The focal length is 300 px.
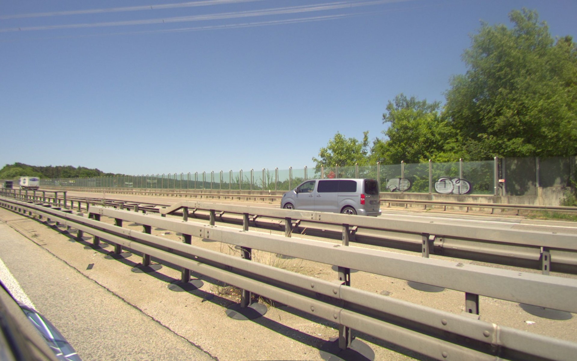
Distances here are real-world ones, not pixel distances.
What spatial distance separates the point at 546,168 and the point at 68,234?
2669 centimetres

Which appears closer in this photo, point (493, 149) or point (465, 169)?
point (493, 149)

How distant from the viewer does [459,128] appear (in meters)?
24.8

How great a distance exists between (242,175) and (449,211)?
1131 inches

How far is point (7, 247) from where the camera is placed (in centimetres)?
703

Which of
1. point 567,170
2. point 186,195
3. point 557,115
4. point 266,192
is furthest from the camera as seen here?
point 186,195

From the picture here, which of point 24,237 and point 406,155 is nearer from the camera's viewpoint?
point 24,237

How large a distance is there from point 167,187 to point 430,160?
39.6m

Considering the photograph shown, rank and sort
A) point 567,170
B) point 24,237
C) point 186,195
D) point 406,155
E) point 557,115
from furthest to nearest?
point 186,195 → point 406,155 → point 567,170 → point 557,115 → point 24,237

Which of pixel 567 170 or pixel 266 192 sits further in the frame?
pixel 266 192

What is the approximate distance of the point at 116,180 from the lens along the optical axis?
207 ft

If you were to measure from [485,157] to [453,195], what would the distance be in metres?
13.7

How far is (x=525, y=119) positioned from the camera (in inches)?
769

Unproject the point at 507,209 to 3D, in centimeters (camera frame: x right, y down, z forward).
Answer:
(1509, 199, 2023)

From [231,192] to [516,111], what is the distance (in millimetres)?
28916

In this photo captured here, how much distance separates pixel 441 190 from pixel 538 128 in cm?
1473

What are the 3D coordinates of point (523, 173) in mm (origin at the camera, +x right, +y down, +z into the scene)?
(16355, -411, 20476)

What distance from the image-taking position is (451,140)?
80.0 feet

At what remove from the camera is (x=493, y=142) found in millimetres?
20579

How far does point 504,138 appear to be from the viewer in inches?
794

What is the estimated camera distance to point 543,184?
2028 centimetres

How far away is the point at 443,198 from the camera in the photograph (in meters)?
10.2

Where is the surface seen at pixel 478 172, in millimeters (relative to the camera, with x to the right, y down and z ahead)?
(13260, -464, 20399)
